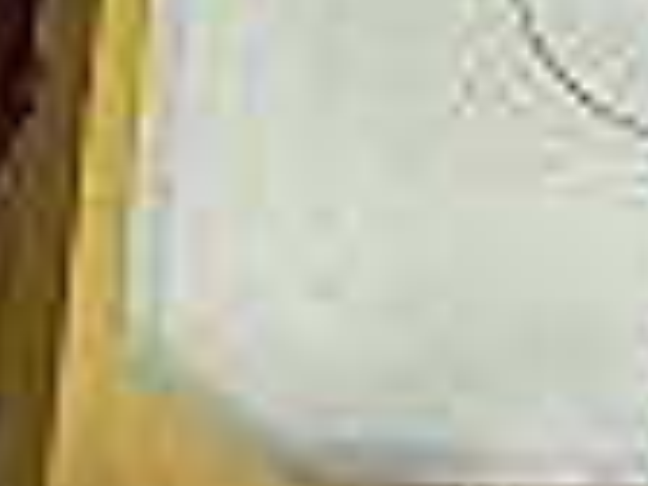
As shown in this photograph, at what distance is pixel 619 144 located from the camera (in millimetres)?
399

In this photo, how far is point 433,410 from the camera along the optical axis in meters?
0.339

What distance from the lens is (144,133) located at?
0.328 meters

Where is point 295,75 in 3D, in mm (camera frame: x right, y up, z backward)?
(-9, 56, -353)

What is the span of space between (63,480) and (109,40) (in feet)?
0.404

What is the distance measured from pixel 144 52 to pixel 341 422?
129mm

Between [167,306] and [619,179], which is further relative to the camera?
[619,179]

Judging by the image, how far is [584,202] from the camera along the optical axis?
385 mm

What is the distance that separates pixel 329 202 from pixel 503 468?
0.341 feet

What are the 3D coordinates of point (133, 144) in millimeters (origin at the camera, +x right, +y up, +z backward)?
(-53, 28, -310)

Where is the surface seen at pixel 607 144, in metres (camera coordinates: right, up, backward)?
(0.110, 0.038, -0.396)

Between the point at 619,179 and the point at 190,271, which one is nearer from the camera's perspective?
the point at 190,271

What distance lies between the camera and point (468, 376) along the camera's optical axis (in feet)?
1.139

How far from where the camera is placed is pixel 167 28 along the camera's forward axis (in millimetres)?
340

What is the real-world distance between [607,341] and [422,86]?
11.4 cm

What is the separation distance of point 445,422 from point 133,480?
0.337ft

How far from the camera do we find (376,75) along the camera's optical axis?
0.365m

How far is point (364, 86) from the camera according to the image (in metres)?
0.361

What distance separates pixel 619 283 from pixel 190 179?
0.530 ft

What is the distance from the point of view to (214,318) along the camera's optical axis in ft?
1.053
